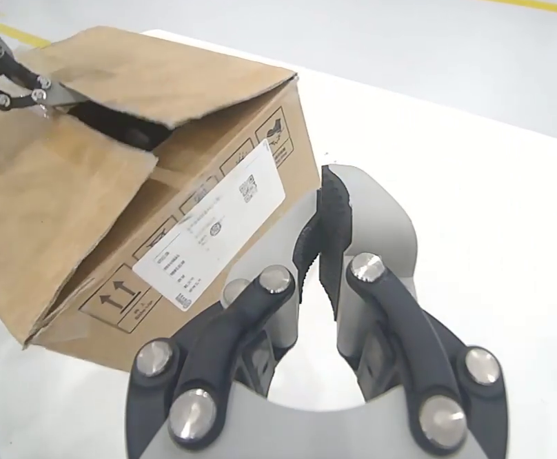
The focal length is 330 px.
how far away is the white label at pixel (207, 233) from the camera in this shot 25.7 cm.
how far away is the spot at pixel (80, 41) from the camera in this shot 36.5 cm.
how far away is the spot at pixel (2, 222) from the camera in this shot 23.3 cm.
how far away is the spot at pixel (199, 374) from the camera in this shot 7.0 cm.
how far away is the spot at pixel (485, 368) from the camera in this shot 6.7 cm.
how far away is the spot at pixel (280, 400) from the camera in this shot 28.7 cm.
